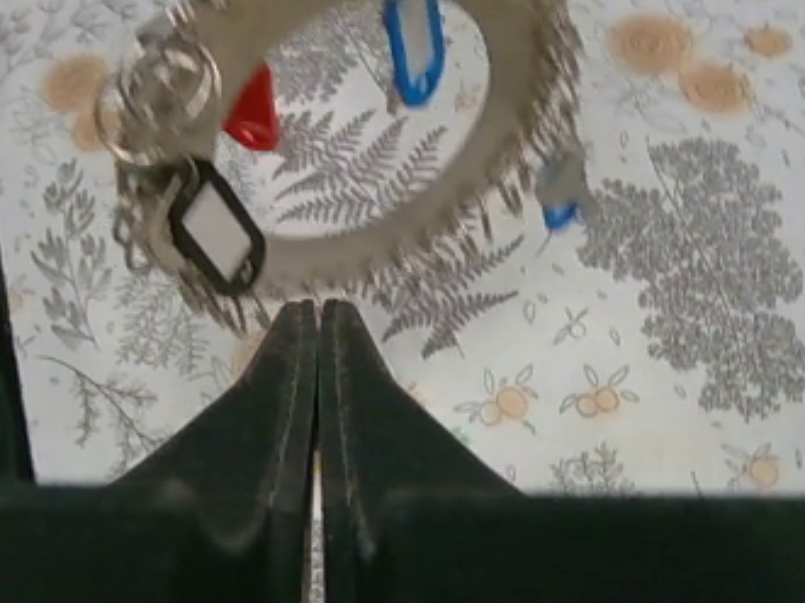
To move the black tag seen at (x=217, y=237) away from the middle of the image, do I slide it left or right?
left
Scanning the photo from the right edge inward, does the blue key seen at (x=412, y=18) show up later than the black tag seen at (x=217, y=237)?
no
